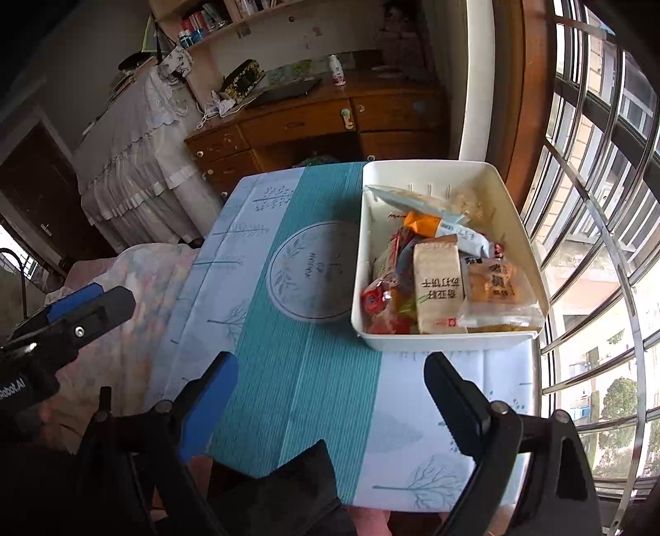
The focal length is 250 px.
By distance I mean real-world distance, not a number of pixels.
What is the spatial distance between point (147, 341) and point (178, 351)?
28.5cm

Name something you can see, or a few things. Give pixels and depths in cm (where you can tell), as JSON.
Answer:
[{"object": "clear-wrapped pastry", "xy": [495, 289]}, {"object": "white plastic bin", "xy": [522, 231], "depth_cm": 27.3}, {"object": "orange packet", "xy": [421, 225], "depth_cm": 30.3}, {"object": "tan cracker pack", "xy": [439, 289], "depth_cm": 26.1}, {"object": "barred window", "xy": [598, 206]}]

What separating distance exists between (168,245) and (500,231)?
104.6 cm

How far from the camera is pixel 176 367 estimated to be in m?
0.39

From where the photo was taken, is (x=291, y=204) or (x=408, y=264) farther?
(x=291, y=204)

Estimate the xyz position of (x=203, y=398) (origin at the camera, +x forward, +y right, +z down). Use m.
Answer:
(0.079, -0.048, 0.043)

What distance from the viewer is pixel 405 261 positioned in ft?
0.98

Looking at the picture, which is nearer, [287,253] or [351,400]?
[351,400]

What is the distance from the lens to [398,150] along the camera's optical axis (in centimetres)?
89.2

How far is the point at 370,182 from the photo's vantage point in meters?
0.42

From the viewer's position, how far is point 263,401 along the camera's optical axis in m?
0.33

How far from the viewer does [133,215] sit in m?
1.27

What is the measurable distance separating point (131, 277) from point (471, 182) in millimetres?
1086

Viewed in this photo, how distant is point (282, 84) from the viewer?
1.03 metres

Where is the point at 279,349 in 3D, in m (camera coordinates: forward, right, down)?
(0.364, -0.077, 0.098)

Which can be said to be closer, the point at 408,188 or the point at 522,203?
the point at 408,188

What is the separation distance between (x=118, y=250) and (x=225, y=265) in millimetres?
2115

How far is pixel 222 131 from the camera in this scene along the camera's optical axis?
0.91m
